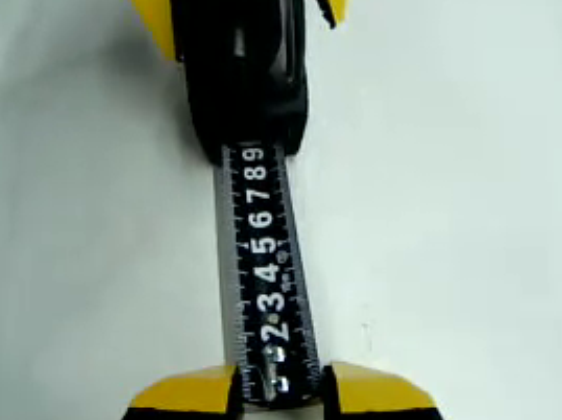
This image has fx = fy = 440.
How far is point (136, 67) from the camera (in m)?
0.218
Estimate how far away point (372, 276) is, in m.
0.145
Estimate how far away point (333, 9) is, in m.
0.158
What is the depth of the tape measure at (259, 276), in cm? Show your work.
True size ≈ 2.4 cm
Opposite edges: (225, 282), (301, 269)
Apparent size = √((301 − 225)² + (282 − 269)²) = 77 px
Depth = focal length × true size / apparent size = 440 × 2.4 / 77 = 13.7 cm
